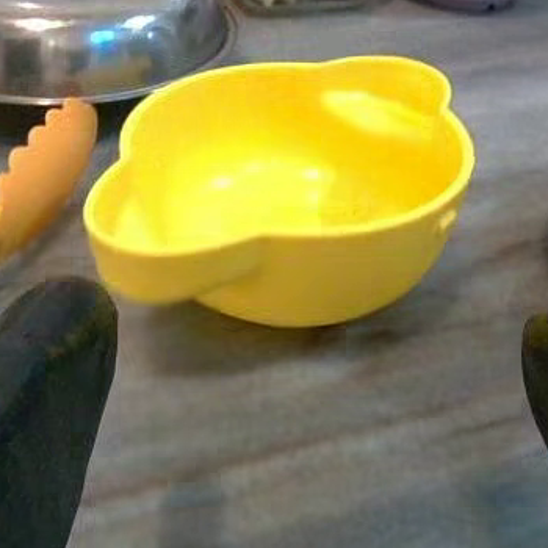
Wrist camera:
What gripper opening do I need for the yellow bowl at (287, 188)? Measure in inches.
around 4.0 inches
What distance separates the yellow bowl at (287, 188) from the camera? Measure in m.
around 0.238 meters
